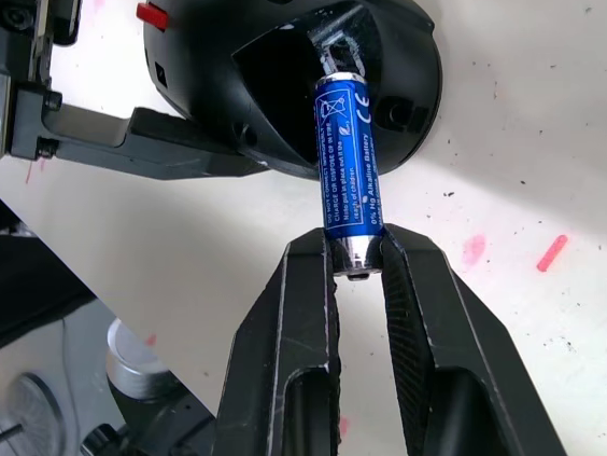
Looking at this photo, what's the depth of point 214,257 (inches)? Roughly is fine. About 7 inches.
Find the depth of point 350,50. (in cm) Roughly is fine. About 10 centimetres.
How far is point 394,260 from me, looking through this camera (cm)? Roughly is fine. About 8 centimetres.
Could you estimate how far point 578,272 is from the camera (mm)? About 112 millimetres.
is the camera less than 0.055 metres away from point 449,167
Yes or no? No.
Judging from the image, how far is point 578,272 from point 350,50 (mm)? About 86 millimetres.
